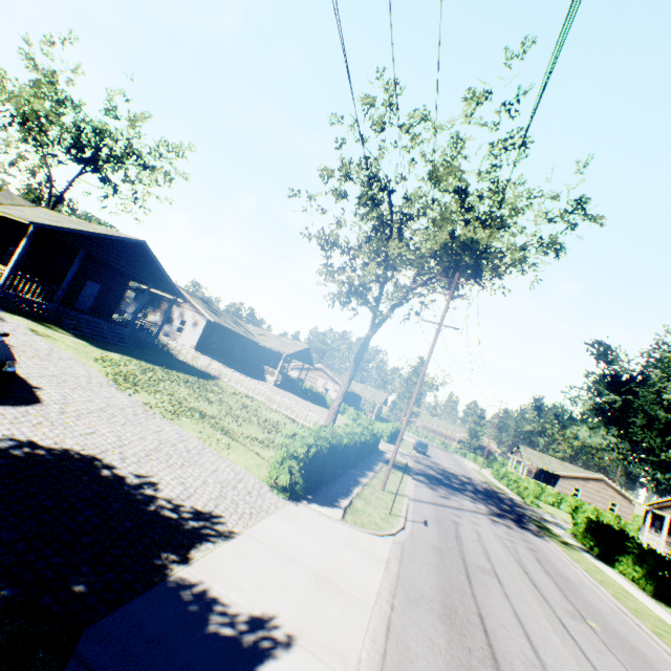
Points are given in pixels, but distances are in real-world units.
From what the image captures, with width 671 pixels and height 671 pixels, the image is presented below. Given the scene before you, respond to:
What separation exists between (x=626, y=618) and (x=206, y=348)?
35.2m

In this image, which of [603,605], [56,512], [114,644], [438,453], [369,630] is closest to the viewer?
[114,644]

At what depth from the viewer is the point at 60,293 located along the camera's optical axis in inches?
720

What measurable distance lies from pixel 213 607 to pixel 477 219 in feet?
57.9

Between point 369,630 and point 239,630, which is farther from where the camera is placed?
point 369,630

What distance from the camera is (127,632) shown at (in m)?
4.29

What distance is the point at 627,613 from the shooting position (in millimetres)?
12859

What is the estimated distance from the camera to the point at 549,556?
56.6 ft

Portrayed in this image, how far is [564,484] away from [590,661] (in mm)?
56707

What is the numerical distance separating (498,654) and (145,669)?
22.8 feet

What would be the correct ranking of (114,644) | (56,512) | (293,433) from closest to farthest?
(114,644), (56,512), (293,433)

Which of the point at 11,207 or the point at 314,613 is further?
the point at 11,207

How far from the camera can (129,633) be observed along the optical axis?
4.29m

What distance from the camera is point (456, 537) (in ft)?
46.2

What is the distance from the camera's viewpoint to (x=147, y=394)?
14211 mm

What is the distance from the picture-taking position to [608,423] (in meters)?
18.0

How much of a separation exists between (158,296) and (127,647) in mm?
37749

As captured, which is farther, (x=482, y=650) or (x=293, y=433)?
(x=293, y=433)

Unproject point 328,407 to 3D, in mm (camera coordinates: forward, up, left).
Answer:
(52969, -11339, 1076)

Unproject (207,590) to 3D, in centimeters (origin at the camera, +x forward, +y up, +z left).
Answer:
(553, -421, 212)

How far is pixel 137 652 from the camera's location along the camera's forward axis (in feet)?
13.4

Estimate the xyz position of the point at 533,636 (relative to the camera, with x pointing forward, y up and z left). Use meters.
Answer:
(8.30, -7.46, -4.89)

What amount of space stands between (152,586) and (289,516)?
487cm
